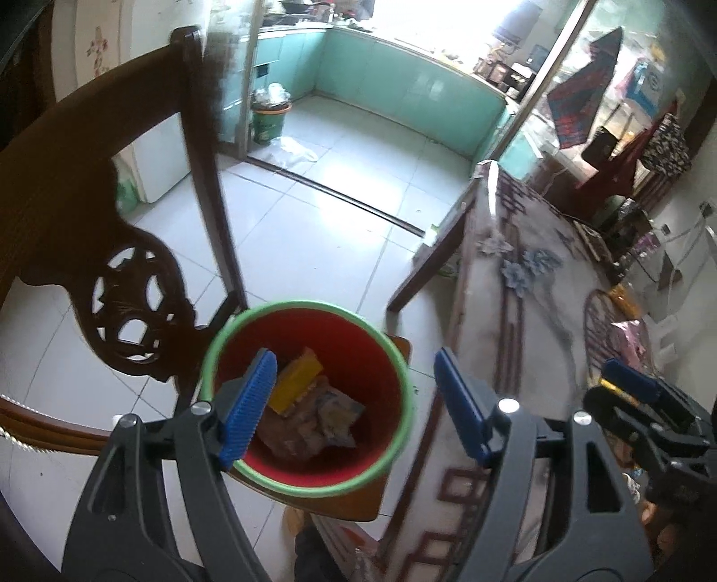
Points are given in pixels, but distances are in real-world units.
What distance separates the point at (x=336, y=224) from the point at (x=420, y=508)? Answer: 127.3 cm
Range to the point at (x=420, y=508)? Answer: 18.9 cm
Say which is more distant from the camera: the point at (x=170, y=482) or the point at (x=390, y=156). Answer: the point at (x=390, y=156)
Is the point at (x=330, y=254) or is the point at (x=199, y=82) the farther one from the camera? Answer: the point at (x=330, y=254)
what depth is the point at (x=336, y=224) at Answer: 135.1 cm
